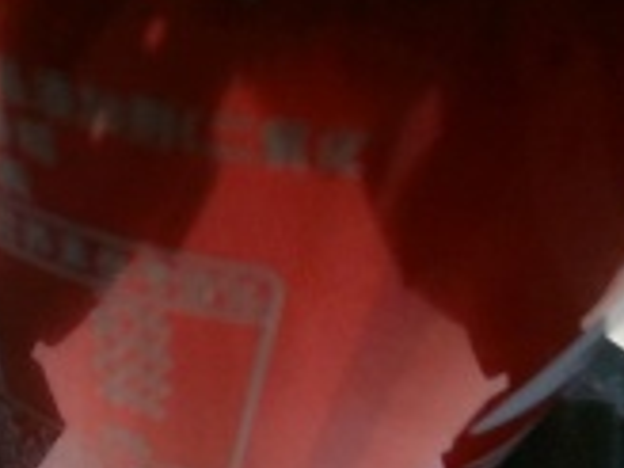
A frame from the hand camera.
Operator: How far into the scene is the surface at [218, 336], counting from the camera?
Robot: About 4.9 cm.
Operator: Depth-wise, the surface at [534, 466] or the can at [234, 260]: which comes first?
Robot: The can at [234, 260].
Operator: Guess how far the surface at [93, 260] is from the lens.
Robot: About 4.5 cm.
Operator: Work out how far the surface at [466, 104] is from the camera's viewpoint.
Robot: About 4.0 cm.
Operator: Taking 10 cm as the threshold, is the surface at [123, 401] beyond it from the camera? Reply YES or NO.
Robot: NO.
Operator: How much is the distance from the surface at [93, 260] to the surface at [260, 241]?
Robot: About 1.0 cm.
